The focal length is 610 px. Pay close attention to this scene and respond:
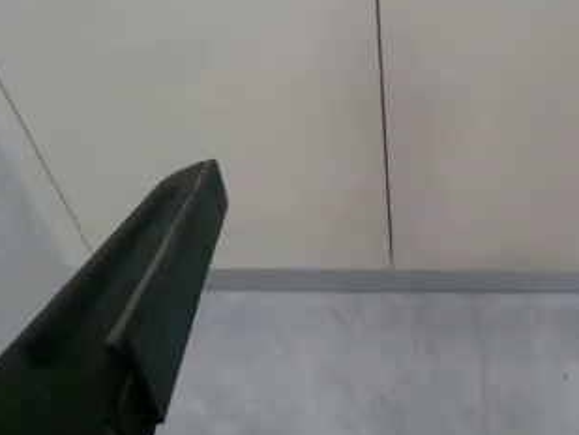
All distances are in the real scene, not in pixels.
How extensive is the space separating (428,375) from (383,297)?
15.3cm

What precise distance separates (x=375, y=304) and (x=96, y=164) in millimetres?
433

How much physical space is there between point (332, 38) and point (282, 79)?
7.4 centimetres

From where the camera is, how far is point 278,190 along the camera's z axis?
2.450 feet

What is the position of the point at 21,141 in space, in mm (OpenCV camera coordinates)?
(-302, -88, 765)

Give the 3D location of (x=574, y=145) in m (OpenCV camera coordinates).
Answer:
(0.313, -0.080, 0.622)

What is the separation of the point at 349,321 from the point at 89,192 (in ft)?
1.292

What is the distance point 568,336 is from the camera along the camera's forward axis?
0.820 metres

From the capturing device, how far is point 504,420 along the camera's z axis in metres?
0.754

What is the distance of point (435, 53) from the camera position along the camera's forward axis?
1.901 feet

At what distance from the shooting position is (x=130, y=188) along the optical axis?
0.787 metres

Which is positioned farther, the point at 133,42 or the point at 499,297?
the point at 499,297

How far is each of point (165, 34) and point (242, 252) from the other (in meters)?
0.317

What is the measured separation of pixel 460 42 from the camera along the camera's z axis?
0.565m

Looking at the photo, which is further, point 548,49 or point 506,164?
point 506,164

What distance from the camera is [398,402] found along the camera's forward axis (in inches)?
31.60

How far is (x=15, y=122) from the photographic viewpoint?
2.445 ft

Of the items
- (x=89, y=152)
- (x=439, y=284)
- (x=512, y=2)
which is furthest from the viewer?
(x=439, y=284)

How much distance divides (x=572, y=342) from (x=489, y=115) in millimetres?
400

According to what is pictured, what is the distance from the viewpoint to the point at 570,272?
817 millimetres

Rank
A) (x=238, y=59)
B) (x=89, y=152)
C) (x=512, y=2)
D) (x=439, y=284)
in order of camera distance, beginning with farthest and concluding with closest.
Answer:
1. (x=439, y=284)
2. (x=89, y=152)
3. (x=238, y=59)
4. (x=512, y=2)

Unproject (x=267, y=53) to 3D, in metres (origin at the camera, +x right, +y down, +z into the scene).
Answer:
(-0.020, -0.163, 0.616)

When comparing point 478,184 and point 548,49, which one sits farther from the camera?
point 478,184
